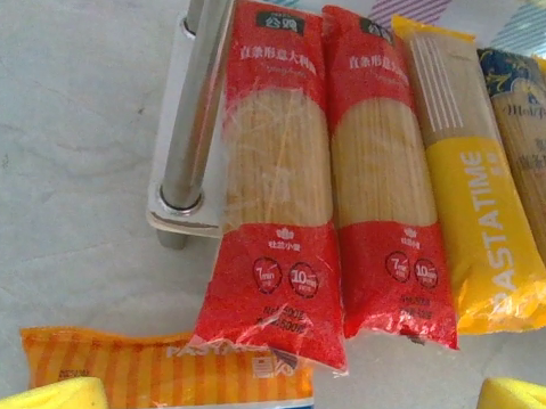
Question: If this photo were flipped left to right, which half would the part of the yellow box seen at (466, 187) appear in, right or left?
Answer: left

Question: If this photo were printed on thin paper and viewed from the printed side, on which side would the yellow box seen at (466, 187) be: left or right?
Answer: right

